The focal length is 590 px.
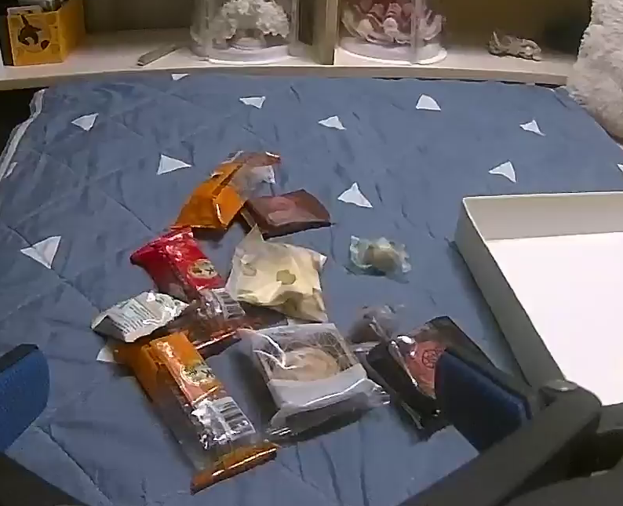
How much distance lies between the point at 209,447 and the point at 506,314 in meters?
0.269

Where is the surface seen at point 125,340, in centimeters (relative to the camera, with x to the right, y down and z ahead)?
(-13.0, 6.3, 39.5)

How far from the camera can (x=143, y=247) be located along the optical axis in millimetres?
516

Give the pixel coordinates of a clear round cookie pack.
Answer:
[311,364]

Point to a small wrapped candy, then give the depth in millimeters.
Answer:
(377, 256), 539 millimeters

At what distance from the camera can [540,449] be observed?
0.078 meters

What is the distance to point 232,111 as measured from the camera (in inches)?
28.68

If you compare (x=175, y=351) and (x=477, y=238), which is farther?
(x=477, y=238)

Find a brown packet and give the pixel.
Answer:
[287, 211]

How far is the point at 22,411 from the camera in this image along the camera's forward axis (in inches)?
4.46

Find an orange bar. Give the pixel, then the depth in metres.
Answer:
(197, 395), 0.372 metres

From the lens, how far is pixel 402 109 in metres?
0.789

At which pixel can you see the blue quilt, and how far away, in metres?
(401, 129), 0.743 metres

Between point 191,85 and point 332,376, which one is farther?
point 191,85

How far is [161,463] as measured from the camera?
1.139ft

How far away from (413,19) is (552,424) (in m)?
0.882

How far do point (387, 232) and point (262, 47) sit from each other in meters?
0.431

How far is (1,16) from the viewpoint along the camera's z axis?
0.782m

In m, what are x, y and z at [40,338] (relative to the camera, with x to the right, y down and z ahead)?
(-0.205, 0.068, 0.411)

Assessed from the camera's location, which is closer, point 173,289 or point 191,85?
point 173,289

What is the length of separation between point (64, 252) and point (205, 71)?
0.440 m

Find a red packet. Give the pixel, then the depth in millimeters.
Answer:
[177,262], 476 millimeters

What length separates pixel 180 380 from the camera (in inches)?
14.87
